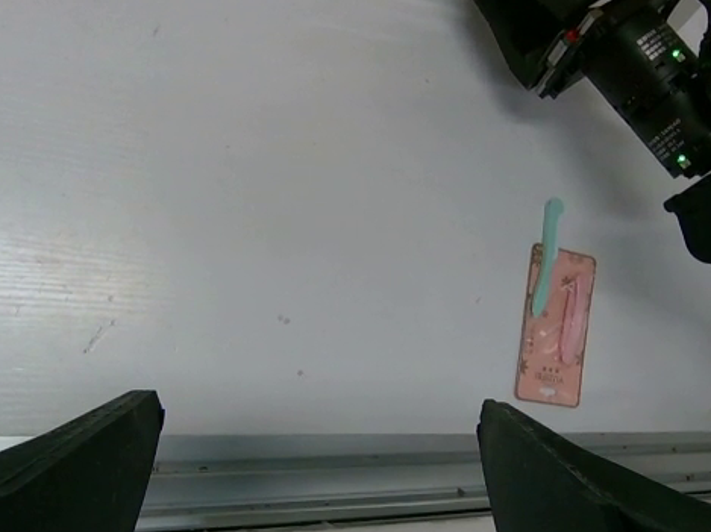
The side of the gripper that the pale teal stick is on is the right.
